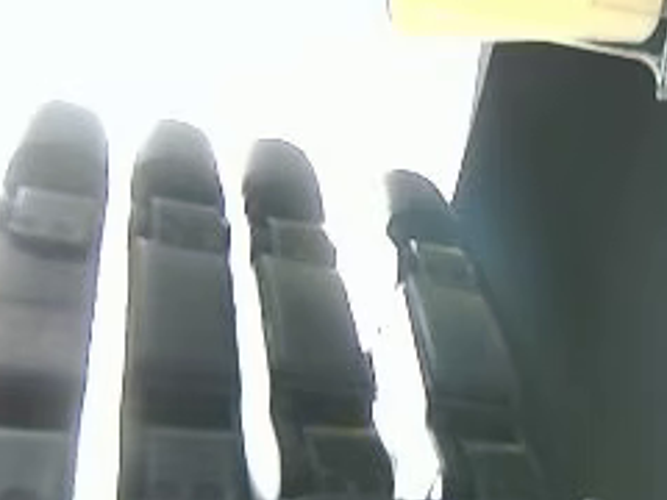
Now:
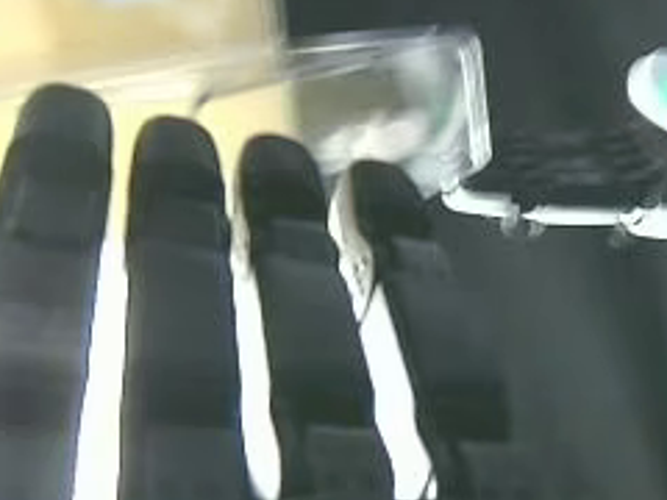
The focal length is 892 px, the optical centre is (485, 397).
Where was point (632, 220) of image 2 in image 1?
out of view
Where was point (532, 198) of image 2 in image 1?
out of view
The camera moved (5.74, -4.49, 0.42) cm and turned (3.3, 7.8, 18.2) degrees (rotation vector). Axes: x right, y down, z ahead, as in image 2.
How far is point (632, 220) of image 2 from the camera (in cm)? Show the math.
Match in image 1: out of view, so can't triangulate
Depth ≈ 47.5 cm
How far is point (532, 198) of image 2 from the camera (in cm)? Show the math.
Match in image 1: out of view, so can't triangulate
Depth ≈ 46.8 cm
